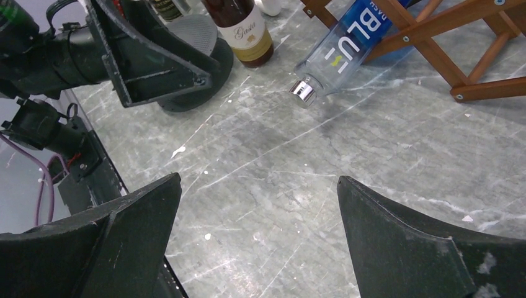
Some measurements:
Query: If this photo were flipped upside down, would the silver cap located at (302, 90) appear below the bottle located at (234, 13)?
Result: no
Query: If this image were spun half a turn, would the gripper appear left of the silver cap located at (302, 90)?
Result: no
